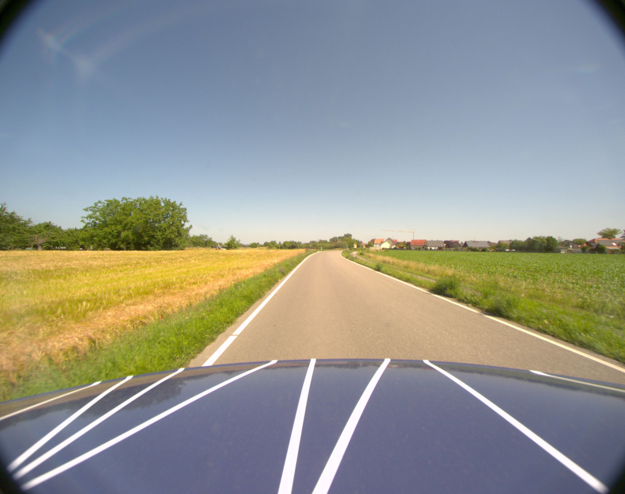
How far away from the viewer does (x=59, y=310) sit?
5920mm

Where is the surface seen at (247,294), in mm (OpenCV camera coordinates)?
(-2101, 1414, 6941)

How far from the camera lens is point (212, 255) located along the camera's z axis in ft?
105

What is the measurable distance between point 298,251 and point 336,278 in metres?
31.2

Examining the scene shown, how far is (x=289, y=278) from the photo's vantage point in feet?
38.0

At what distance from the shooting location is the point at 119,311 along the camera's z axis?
580 centimetres

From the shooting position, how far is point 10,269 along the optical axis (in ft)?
49.7

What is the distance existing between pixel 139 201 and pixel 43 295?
36360mm

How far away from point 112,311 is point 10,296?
6.61 m

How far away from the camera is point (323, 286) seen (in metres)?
9.19

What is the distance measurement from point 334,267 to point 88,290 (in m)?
14.1

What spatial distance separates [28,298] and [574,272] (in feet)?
125

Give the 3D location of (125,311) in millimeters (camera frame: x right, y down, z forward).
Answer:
(-4824, 1587, 5626)

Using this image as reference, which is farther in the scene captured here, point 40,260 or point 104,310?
point 40,260

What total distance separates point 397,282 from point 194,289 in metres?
9.13

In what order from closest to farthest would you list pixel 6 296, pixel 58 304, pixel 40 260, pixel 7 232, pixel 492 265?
pixel 58 304, pixel 6 296, pixel 40 260, pixel 492 265, pixel 7 232

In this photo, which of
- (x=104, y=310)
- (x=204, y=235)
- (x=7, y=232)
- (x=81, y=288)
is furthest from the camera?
(x=204, y=235)

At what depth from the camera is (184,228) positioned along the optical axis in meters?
41.7

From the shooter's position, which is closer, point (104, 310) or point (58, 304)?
point (104, 310)

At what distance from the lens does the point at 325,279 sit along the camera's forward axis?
11.1 meters

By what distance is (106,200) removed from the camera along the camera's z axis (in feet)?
120

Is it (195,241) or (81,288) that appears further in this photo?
(195,241)

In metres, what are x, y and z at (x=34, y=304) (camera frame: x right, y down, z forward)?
(-9.50, 1.86, 7.46)
